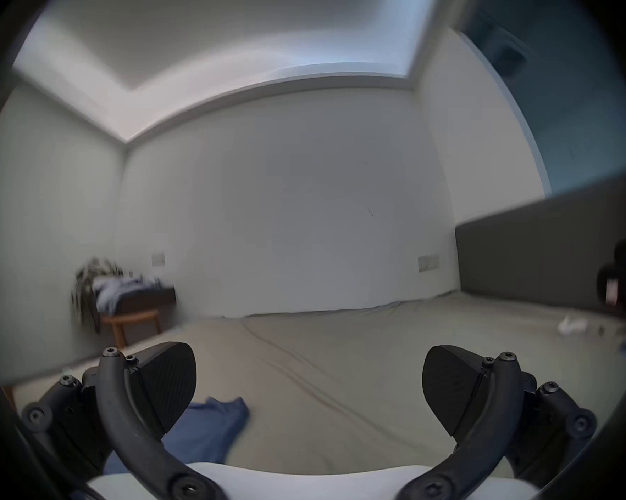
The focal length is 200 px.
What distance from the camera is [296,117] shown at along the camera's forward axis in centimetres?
143.2

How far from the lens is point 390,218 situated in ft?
4.389

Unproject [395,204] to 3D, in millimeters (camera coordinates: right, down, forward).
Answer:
(587, -326, 1339)

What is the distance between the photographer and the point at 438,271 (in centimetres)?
129.0

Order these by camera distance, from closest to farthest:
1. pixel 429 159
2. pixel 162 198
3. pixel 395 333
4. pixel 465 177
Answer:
1. pixel 395 333
2. pixel 465 177
3. pixel 429 159
4. pixel 162 198

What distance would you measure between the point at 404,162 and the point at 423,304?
3.404 ft

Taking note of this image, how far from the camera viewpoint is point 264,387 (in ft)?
1.645

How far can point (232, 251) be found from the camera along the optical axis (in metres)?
1.403

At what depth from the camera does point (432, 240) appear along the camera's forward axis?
1.306 metres

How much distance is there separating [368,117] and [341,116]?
0.223 m

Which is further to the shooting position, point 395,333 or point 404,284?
point 404,284

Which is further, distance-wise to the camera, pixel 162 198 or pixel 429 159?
pixel 162 198

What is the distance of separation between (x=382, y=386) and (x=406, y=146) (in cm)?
159.6

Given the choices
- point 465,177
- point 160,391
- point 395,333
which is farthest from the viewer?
point 465,177

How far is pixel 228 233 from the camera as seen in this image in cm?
141.2

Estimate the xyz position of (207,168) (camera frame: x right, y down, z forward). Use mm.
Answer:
(-889, -684, 1458)

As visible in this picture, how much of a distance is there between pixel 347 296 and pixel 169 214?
5.318ft

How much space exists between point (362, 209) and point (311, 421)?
1258 millimetres

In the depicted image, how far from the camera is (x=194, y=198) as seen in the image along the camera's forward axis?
4.756ft

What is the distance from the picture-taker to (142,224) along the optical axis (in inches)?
58.22

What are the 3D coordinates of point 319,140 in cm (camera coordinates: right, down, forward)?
(4.7, -84.1, 140.4)

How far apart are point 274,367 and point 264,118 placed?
1.762 m
